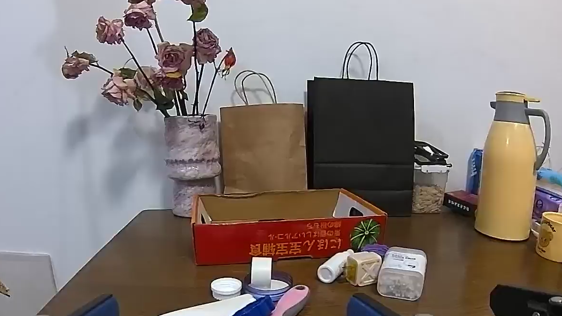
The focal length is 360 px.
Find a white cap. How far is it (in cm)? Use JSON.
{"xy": [226, 287], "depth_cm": 46.6}
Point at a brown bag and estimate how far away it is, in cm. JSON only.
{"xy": [264, 147], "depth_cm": 85.7}
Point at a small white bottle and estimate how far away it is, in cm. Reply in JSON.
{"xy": [333, 265], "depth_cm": 50.0}
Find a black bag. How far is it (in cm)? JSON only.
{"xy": [361, 142], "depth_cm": 79.6}
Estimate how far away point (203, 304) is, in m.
0.458
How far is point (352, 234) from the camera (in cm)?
58.3
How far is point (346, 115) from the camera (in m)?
0.787
